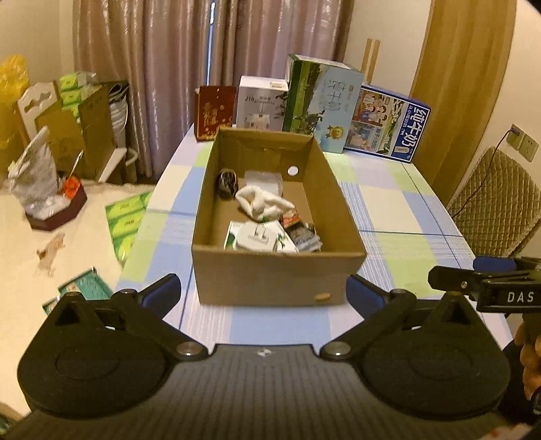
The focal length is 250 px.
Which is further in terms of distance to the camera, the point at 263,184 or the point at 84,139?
the point at 84,139

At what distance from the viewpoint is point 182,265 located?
40.1 centimetres

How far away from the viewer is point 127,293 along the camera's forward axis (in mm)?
87

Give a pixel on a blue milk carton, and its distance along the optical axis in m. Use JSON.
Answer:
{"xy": [389, 125], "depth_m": 0.719}

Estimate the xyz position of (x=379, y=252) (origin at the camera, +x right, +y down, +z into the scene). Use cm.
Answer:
(23.8, 7.9, 47.9)

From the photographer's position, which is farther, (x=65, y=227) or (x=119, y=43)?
(x=119, y=43)

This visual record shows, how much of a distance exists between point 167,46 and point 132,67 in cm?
26.5

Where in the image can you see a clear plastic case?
[264,179]

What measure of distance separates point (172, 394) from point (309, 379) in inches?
1.23

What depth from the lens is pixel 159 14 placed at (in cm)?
106.3

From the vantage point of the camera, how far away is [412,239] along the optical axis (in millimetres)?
516

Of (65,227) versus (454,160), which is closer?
(65,227)

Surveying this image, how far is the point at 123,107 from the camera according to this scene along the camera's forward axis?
50.04 inches

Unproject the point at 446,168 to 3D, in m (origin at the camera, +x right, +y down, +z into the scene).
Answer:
(0.860, -0.214, 0.945)

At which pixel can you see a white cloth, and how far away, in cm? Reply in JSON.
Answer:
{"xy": [262, 203], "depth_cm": 47.4}

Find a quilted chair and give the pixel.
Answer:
(496,206)

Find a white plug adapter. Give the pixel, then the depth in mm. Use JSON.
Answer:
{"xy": [257, 236], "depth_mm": 383}

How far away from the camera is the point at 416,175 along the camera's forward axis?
74.8cm

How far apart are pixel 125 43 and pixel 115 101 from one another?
1.376 feet

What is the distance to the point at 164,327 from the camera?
6.8 cm

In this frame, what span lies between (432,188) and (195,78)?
1.520 m

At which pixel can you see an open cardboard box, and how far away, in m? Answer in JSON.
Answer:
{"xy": [277, 274], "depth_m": 0.303}

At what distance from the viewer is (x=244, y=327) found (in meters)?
0.333
